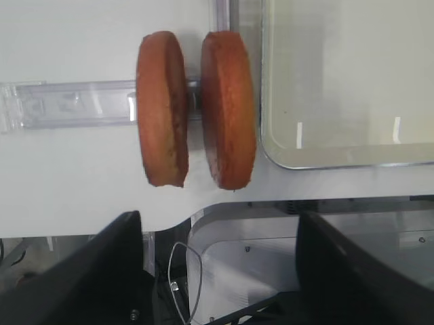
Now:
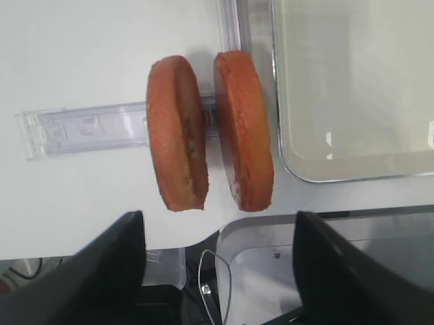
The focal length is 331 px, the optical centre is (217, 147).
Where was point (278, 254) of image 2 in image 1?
[248, 248]
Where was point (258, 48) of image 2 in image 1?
[245, 33]
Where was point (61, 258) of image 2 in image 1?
[30, 238]
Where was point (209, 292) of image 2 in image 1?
[177, 289]
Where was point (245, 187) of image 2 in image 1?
[227, 163]
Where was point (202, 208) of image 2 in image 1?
[181, 186]
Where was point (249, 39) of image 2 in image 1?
[237, 23]
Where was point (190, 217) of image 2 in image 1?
[167, 199]
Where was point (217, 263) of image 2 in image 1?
[188, 255]
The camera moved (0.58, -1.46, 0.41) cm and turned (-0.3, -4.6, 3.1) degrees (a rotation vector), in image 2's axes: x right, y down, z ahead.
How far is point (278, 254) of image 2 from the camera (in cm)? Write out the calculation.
Match in image 1: (248, 248)
Lens distortion: small
Without the rotation = (248, 248) rotated by (0.3, 4.6, -3.1) degrees = (280, 245)
Parallax in y = 245 - 254 = -9 px, too small to triangulate
Depth by eye ≈ 53.3 cm
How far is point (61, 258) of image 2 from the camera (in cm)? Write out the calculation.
Match in image 1: (30, 238)
Lens distortion: small
Without the rotation = (30, 238) rotated by (0.3, 4.6, -3.1) degrees = (69, 241)
Parallax in y = 241 - 258 = -17 px
Pixels from centre = 241 - 147 = 94 px
Depth = (focal length × move down - pixels from centre × move ahead) / parallax = (331 × (-1.46) - 94 × 0.41) / (-17) = (-483.26 - 38.54) / (-17) = -521.8 / (-17) = 30.7 cm
